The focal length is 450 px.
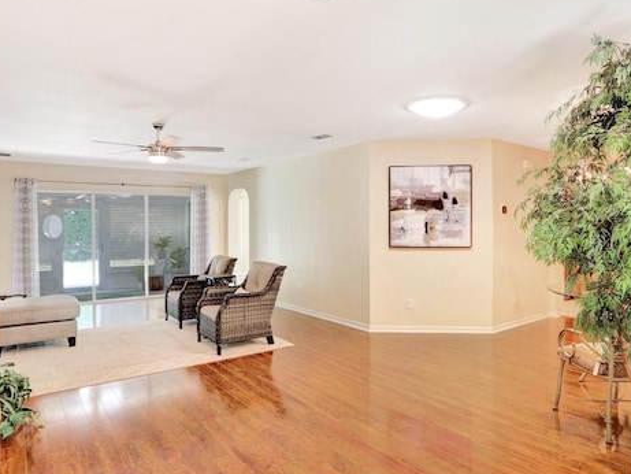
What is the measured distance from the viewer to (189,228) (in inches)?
393

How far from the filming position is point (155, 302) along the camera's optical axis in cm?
890

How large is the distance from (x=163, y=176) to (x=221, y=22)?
24.2 feet

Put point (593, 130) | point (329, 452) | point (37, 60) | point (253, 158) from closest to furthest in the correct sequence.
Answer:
point (593, 130)
point (329, 452)
point (37, 60)
point (253, 158)

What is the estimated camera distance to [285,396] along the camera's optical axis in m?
3.74

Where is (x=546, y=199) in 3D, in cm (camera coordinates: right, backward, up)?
(119, -220, 19)

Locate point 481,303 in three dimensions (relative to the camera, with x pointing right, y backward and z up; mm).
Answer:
(2208, -5717, -885)

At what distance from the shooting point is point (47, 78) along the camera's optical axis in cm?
380

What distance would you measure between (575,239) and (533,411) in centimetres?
181

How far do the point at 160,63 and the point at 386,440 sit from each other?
10.0 feet

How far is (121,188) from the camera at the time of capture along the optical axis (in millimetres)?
9192

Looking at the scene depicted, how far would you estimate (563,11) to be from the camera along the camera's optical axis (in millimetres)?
2357

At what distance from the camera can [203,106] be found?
4.50 m

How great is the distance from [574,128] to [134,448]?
3227mm

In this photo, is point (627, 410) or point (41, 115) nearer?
point (627, 410)

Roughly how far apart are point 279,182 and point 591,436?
6.39 m

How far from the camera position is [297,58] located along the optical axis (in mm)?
3196

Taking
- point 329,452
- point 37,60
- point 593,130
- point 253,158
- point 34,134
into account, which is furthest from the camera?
point 253,158

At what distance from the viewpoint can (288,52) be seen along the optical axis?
311 cm

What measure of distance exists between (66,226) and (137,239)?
4.02 ft

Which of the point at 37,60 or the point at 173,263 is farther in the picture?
the point at 173,263

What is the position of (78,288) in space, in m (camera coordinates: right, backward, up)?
(-4.49, -9.05, -1.00)

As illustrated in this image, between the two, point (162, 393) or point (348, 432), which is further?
point (162, 393)
